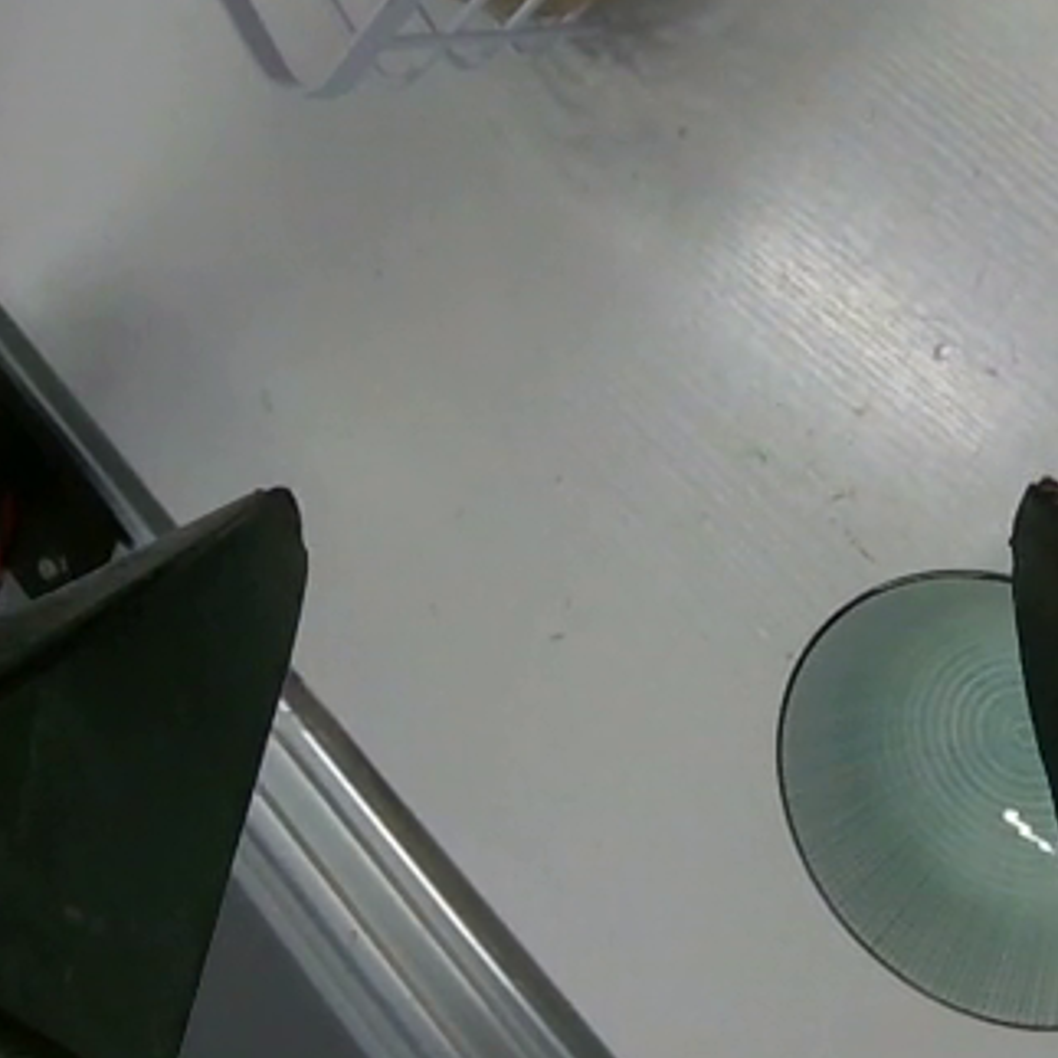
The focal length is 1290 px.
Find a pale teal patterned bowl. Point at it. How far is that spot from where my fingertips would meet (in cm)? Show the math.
Where the fingertips would meet: pixel (652, 523), depth: about 14.9 cm
Pale teal patterned bowl: pixel (915, 794), depth: about 35.4 cm
Forward = object depth - fingertip depth = 35.4 - 14.9 = 20.5 cm
Right of the fingertips: about 6.5 cm
Down from the fingertips: about 10.0 cm
Total distance = sqrt(forward^2 + right^2 + down^2) = sqrt(20.5^2 + 6.5^2 + 10.0^2) = 23.7 cm
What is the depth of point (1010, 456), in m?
0.358
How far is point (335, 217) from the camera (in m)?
0.492
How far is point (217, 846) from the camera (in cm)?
12.5
